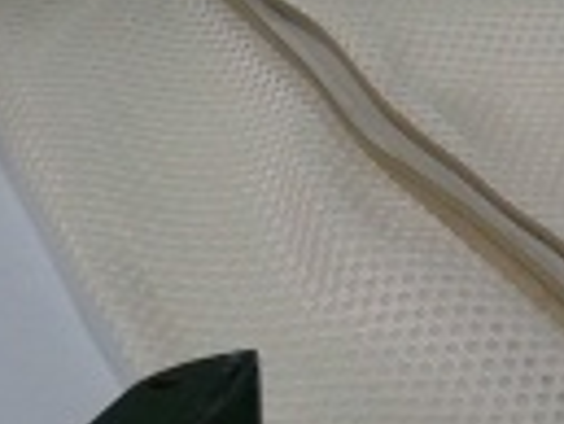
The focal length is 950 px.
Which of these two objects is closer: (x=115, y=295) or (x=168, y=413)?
(x=168, y=413)

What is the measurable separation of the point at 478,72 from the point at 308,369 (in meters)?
0.102

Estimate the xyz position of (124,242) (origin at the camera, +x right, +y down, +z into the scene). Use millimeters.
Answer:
(-34, 8, 231)

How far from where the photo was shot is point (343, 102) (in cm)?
24.3

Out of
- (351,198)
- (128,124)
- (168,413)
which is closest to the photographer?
(168,413)

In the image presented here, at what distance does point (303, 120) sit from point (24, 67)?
8.8cm

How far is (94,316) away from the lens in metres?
0.220

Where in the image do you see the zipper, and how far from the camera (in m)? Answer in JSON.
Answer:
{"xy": [478, 220], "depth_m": 0.204}

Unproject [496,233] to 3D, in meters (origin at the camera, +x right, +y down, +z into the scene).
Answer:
(0.045, 0.004, 0.200)

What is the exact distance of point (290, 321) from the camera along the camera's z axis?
0.655 feet

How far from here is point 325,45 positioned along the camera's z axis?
26.5 cm

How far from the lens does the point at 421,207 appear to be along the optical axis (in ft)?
0.692

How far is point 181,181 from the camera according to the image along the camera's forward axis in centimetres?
24.2

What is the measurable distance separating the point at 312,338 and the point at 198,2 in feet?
0.431

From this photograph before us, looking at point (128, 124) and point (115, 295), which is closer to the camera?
point (115, 295)

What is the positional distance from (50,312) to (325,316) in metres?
0.065

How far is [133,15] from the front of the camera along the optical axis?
11.59 inches

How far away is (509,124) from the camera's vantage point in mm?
233
